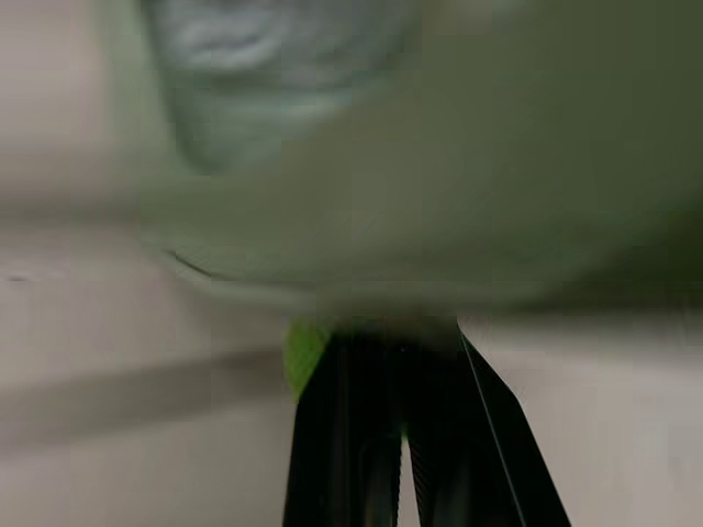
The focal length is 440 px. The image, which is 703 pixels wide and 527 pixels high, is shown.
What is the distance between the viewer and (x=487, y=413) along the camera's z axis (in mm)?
62

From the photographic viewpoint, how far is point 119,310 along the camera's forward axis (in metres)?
0.10

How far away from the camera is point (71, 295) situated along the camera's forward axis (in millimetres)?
96

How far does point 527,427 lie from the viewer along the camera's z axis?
62 mm

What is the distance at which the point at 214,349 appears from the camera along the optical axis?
108mm

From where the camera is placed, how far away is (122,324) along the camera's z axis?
101 mm

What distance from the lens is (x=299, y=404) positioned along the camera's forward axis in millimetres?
64

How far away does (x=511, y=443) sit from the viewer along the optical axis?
59mm

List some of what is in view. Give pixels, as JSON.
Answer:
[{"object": "green plush keychain", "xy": [302, 354]}]
